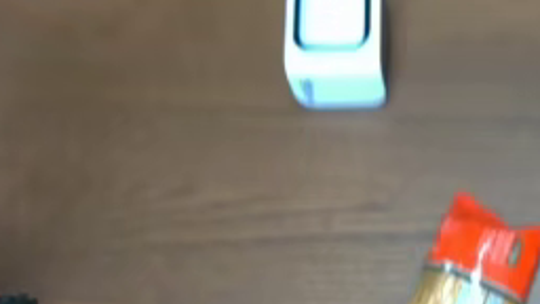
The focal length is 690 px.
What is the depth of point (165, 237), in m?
0.625
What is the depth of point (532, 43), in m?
0.652
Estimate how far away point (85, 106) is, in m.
0.727
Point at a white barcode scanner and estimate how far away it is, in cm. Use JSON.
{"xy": [334, 9], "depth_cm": 62.4}
